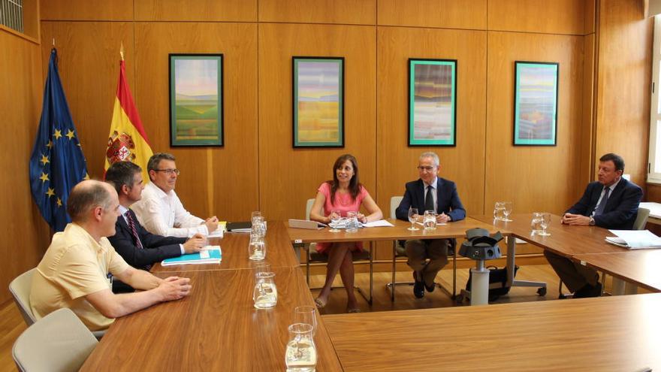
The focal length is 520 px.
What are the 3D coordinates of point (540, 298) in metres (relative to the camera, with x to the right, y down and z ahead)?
(1.98, 1.06, 4.91)

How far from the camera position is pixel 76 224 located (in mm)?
2223

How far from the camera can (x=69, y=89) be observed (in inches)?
204

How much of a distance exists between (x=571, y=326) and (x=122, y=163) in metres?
2.45

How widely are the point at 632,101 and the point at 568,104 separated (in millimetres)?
676

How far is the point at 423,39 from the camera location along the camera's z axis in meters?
5.65

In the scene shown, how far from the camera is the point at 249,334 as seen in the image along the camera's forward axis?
184 centimetres

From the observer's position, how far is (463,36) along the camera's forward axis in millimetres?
5727

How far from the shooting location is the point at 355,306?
4516 mm

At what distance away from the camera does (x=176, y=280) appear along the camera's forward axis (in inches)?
91.0

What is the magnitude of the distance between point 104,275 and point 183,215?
185 centimetres

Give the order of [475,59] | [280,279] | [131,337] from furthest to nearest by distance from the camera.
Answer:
[475,59], [280,279], [131,337]

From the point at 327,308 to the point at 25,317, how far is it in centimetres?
288

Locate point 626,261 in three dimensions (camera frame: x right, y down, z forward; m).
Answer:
(1.70, 0.43, 3.00)

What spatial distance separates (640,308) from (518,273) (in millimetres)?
3740

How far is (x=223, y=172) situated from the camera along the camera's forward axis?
5457 mm

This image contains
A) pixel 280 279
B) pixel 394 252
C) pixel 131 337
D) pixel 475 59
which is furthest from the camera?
pixel 475 59

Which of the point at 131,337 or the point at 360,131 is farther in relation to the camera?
the point at 360,131

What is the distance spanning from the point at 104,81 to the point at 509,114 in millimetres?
4360

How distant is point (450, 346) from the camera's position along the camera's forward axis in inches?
69.9

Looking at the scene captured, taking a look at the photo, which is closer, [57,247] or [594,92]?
[57,247]

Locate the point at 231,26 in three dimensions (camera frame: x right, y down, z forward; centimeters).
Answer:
(-101, -163, 532)
